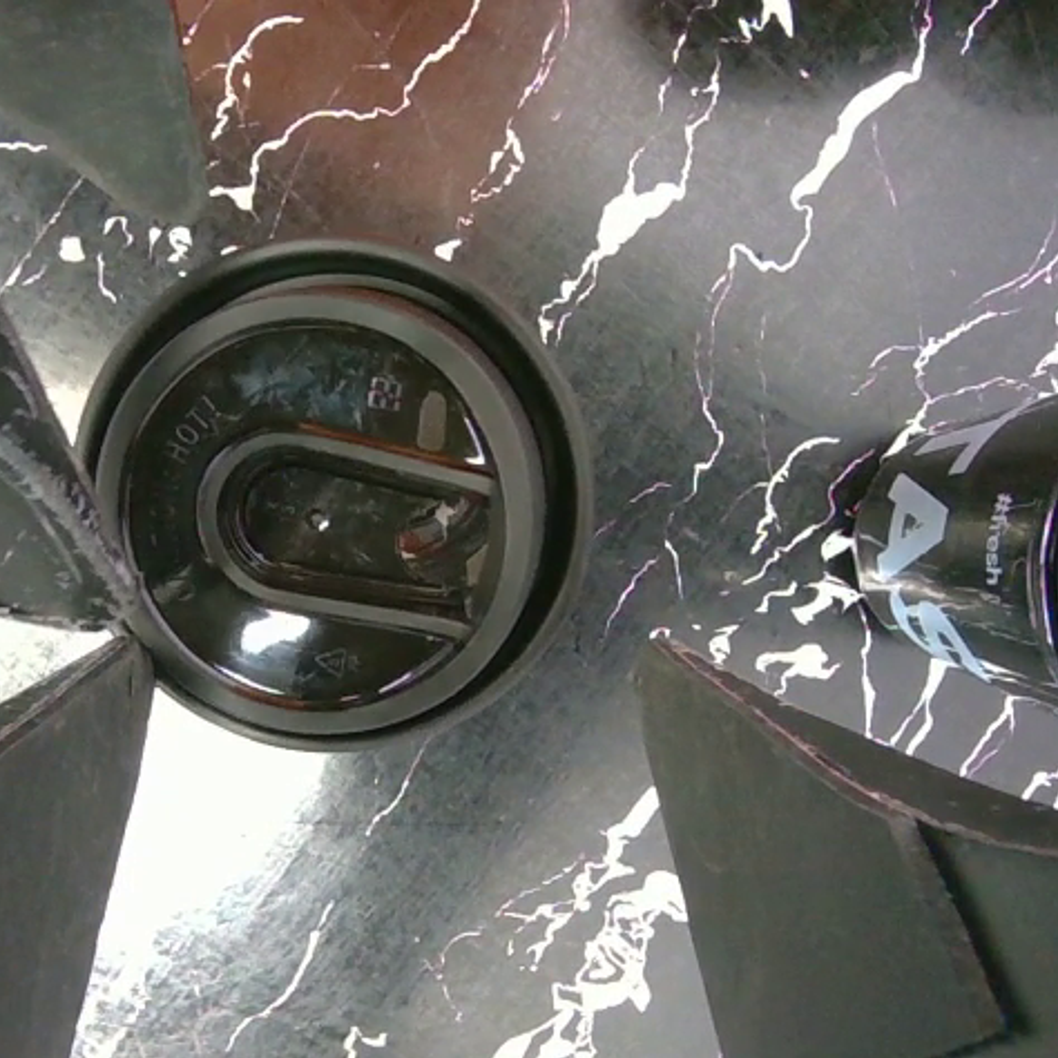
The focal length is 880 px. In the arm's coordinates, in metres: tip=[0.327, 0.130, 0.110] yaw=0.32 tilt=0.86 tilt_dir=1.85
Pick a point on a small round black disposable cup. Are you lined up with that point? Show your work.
Small round black disposable cup: pixel (980, 534)
Where the gripper would land if lowered straight down: (391, 659)
Gap right in the image: about 0.123 m
Gap up in the image: about 0.019 m
Image right, in the arm's axes = (cos(yaw), sin(yaw)) = (cos(0.32), sin(0.32)) = (0.949, 0.315)
Image up, in the arm's axes = (-sin(yaw), cos(yaw)) = (-0.315, 0.949)
Move = gap right * image right + gap up * image up = 0.123 * (0.949, 0.315) + 0.019 * (-0.315, 0.949) = (0.111, 0.057) m
Goal = tip + move = (0.327, 0.130) + (0.111, 0.057) = (0.438, 0.187) m
Length of the move = sqrt(0.111^2 + 0.057^2) = 0.125 m
Lined up (within 0.02 m)? 0.125 >= 0.02, so no
